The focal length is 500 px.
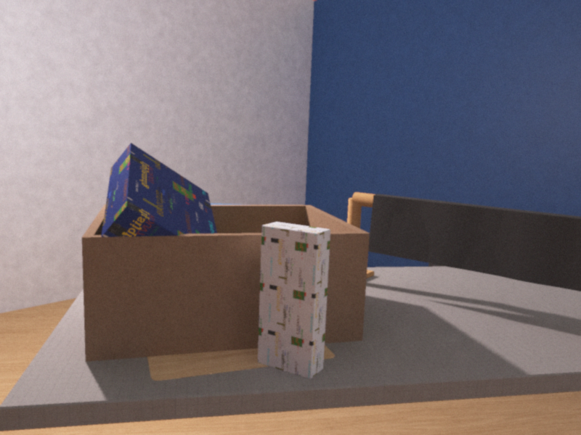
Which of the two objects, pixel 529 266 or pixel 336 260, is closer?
pixel 336 260

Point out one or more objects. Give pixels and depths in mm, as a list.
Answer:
- box [293, 297]: 635 mm

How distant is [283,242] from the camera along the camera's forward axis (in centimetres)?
63.3

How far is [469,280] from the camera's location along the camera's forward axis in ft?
3.696

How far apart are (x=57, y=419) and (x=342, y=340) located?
398 millimetres

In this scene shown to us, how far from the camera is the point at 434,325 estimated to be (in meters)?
0.845

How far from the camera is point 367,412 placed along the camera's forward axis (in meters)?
2.193

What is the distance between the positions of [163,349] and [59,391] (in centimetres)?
14.4

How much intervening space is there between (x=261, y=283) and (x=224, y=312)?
8.4 centimetres

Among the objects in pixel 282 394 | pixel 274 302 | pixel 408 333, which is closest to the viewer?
pixel 282 394

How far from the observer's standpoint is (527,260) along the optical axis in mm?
835

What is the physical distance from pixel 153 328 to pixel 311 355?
22.1 centimetres

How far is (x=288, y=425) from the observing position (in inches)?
81.28

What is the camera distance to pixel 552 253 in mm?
813

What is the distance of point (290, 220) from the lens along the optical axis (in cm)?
100.7

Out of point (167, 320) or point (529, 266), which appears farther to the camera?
point (529, 266)

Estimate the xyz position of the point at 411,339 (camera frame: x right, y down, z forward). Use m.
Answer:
(0.190, 0.193, 0.779)

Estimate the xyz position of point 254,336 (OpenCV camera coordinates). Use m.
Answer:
(-0.052, 0.173, 0.720)
